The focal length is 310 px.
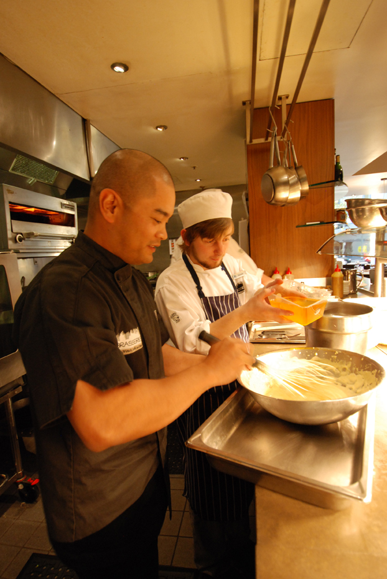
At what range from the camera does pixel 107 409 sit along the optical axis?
2.33ft

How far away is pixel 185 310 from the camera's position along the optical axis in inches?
62.1

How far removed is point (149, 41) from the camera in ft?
5.90

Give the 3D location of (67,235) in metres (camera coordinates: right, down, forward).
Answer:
(-1.46, -0.63, 3.56)

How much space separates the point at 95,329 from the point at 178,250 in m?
1.29

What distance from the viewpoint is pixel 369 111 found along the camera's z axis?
321cm

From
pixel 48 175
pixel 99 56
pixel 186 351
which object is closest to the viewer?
pixel 186 351

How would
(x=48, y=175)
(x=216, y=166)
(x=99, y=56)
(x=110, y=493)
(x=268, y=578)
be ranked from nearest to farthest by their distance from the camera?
(x=268, y=578) < (x=110, y=493) < (x=99, y=56) < (x=48, y=175) < (x=216, y=166)

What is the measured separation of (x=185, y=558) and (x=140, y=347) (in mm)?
1467

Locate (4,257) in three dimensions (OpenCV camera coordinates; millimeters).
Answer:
(-1411, -236, 2297)

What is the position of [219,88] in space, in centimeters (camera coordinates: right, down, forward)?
(21, -156, 239)

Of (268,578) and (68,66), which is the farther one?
(68,66)

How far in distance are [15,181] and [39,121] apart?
3.47 ft

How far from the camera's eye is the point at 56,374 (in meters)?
0.70

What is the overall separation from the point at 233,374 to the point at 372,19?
7.20 ft

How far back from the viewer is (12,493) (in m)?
2.31

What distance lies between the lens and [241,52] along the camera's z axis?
1.98 metres

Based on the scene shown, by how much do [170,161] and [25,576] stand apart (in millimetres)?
4204

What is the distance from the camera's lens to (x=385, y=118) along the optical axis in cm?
339

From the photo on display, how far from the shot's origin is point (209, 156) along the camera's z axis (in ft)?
13.6

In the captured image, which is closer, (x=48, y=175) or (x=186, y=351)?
(x=186, y=351)

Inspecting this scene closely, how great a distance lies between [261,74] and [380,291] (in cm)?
177

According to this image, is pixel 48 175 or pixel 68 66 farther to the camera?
pixel 48 175
